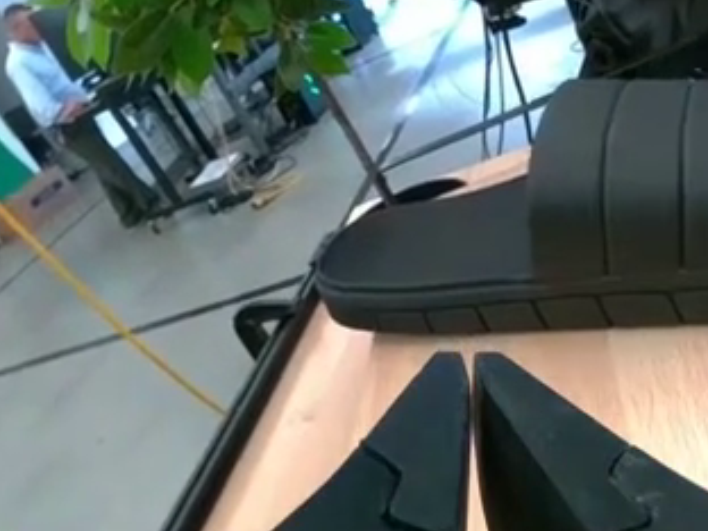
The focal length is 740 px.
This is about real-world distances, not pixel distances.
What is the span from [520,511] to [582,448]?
0.011 meters

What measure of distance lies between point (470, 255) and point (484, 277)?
0.076 ft

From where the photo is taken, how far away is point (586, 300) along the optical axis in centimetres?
27.1

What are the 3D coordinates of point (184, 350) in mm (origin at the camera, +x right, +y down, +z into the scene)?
(-710, 358, 3160)

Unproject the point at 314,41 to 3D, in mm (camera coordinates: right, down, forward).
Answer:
(-25, -141, 463)

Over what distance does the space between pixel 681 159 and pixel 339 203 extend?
3.465 metres

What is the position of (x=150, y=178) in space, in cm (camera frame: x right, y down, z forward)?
(-133.8, -58.1, 492.8)

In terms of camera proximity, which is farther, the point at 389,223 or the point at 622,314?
the point at 389,223

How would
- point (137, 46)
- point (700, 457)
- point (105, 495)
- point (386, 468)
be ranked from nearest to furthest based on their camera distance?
point (386, 468) < point (700, 457) < point (137, 46) < point (105, 495)

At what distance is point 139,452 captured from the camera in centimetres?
262.3

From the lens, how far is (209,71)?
470 mm

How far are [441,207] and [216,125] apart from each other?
480.1 cm

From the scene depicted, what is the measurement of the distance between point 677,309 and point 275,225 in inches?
143.29

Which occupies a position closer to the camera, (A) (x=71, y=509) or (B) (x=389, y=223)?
(B) (x=389, y=223)

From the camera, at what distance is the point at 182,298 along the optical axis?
365.3 centimetres

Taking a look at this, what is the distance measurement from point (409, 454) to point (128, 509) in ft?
8.254

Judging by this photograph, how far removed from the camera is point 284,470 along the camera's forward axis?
0.571m

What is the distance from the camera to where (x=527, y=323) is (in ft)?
0.954

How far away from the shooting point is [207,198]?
4.849 meters

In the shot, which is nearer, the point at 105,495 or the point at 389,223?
the point at 389,223

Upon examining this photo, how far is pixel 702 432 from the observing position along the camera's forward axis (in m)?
0.219

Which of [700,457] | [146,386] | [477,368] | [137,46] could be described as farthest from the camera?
[146,386]

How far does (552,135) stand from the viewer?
26.9cm
